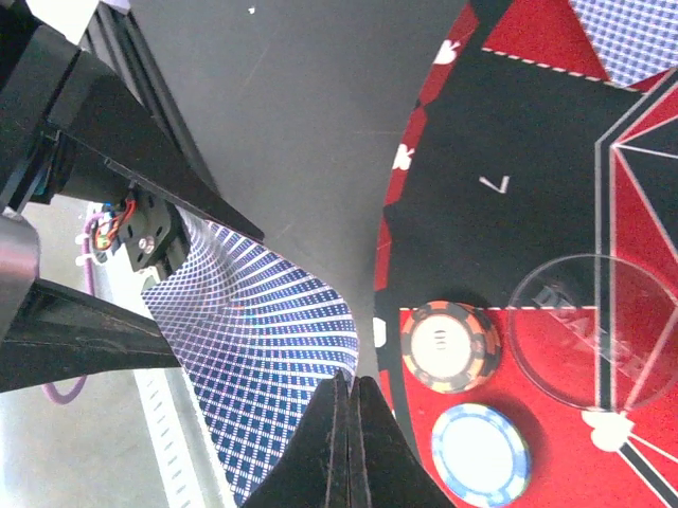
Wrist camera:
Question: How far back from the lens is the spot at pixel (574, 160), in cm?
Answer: 17.6

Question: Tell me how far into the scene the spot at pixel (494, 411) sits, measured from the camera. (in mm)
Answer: 170

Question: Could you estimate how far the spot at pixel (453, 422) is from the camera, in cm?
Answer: 17.8

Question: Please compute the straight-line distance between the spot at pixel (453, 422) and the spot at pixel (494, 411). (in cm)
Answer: 1.8

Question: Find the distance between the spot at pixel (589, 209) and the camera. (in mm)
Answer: 170

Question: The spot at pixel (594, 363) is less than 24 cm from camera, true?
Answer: yes

